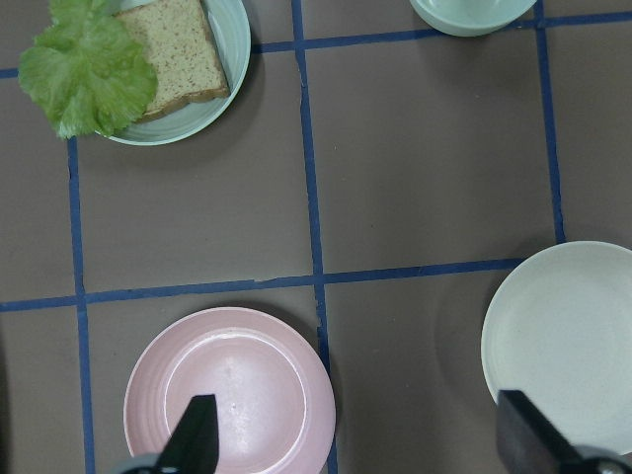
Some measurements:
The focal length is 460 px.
- the pink plate at pixel column 230, row 390 left-right relation to gripper: Left
- forward fingertip travel left to the pink plate at pixel column 230, row 390: 28.6 centimetres
